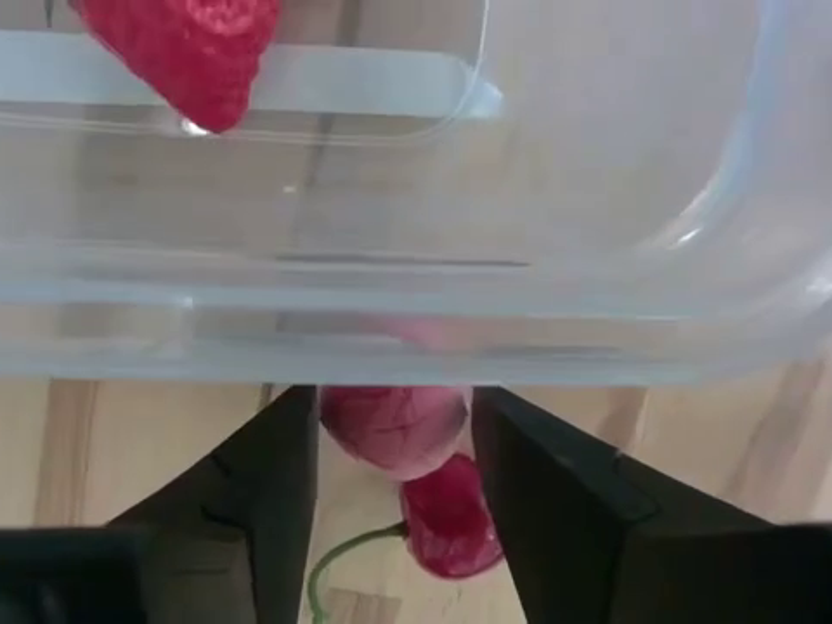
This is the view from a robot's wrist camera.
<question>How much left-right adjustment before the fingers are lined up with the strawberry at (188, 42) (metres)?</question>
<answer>left 0.035 m</answer>
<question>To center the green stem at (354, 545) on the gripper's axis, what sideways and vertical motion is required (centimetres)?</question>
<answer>left 1.1 cm, down 4.3 cm</answer>
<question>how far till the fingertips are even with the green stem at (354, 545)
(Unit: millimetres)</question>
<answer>roughly 9 mm</answer>
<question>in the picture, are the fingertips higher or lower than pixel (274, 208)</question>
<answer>lower</answer>
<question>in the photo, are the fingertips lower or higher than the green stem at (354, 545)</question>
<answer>higher</answer>
